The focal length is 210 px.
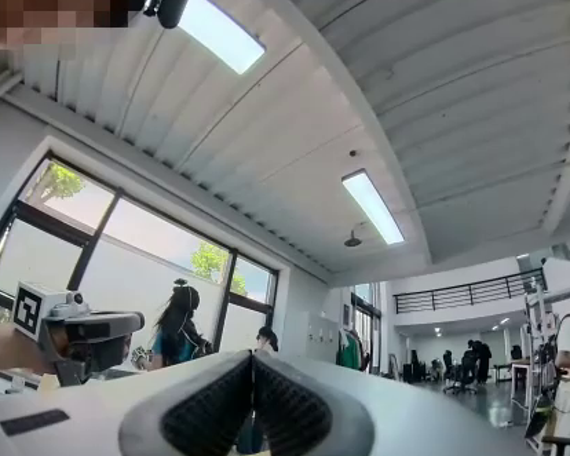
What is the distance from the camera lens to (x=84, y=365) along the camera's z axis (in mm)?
160

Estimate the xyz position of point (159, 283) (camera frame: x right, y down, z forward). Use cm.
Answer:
(-140.3, 60.6, 201.5)

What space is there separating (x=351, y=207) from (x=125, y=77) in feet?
8.30

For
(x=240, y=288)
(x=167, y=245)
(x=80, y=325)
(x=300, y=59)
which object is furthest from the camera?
(x=240, y=288)

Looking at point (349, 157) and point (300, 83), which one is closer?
point (300, 83)

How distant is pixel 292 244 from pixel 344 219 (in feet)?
3.31

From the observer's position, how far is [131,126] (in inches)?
62.89

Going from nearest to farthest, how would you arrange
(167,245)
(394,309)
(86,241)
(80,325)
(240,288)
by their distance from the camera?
(80,325), (86,241), (167,245), (240,288), (394,309)

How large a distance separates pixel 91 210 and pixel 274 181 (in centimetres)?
197.6

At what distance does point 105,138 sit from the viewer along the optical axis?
157.8cm

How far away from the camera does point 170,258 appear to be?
219.5cm

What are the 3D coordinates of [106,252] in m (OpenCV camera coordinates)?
(-1.808, 0.220, 1.659)

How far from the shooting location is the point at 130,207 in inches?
77.55

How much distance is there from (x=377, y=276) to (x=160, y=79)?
383.8cm

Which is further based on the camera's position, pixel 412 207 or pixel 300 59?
pixel 412 207

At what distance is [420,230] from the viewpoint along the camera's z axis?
2.28 m

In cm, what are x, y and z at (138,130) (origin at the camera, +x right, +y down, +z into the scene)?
(-138.2, -99.4, 164.9)

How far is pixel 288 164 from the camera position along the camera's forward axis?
6.486 feet

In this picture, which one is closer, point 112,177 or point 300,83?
point 300,83

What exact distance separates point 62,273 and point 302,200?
2.62 metres

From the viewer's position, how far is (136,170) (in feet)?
5.96

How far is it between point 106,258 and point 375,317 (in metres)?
5.32

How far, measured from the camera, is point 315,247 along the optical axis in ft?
10.87
